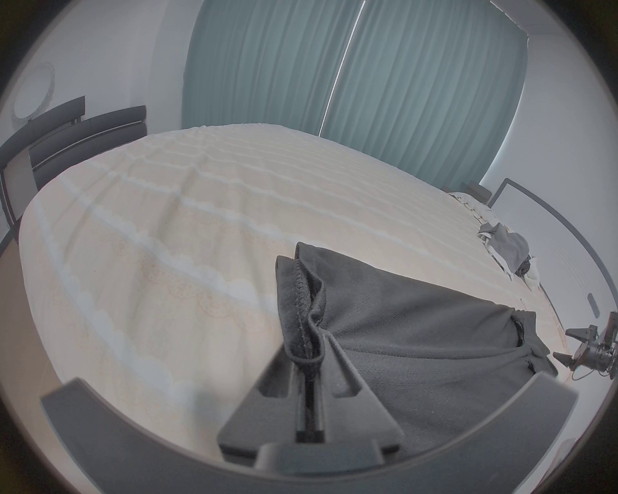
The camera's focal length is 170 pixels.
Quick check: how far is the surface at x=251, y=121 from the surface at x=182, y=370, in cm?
190.9 cm

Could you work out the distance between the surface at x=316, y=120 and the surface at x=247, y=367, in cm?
169.8 cm

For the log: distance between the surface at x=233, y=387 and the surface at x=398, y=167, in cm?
181.0 cm

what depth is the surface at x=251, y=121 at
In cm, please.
136.5 cm

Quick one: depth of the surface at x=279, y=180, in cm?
27.5 cm

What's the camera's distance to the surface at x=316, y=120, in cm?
127.2 cm

